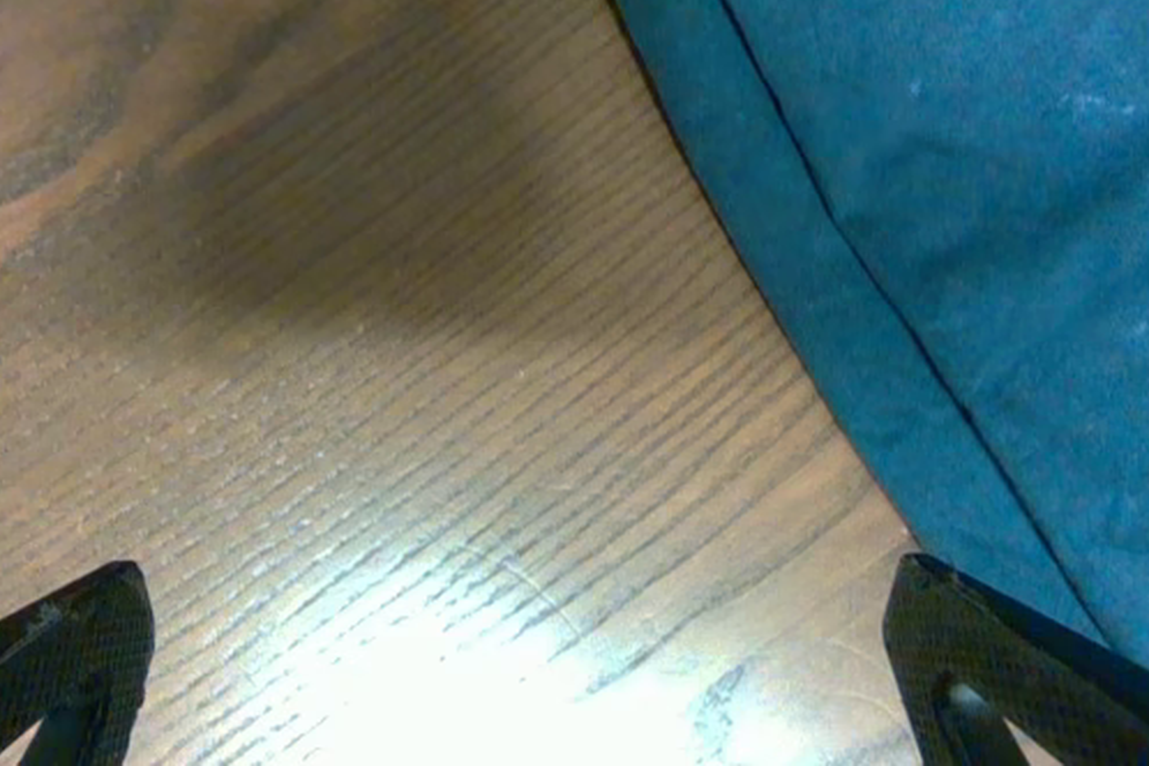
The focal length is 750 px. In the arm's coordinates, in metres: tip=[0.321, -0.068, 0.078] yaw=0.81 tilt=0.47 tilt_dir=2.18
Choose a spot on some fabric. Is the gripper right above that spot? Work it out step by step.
Fabric: pixel (963, 104)
Going straight down, the gripper lands at: (477, 503)
Error right in the picture ≈ 0.116 m
Error up in the picture ≈ 0.097 m
Picture right, in the arm's axes = (cos(yaw), sin(yaw)) = (cos(0.81), sin(0.81)) = (0.689, 0.724)
Picture up, in the arm's axes = (-sin(yaw), cos(yaw)) = (-0.724, 0.689)
Move = error right * picture right + error up * picture up = 0.116 * (0.689, 0.724) + 0.097 * (-0.724, 0.689) = (0.010, 0.151) m
Goal = tip + move = (0.321, -0.068) + (0.010, 0.151) = (0.331, 0.083) m
Distance to move = sqrt(0.010^2 + 0.151^2) = 0.151 m
Lined up (within 0.02 m)? 0.151 >= 0.02, so no
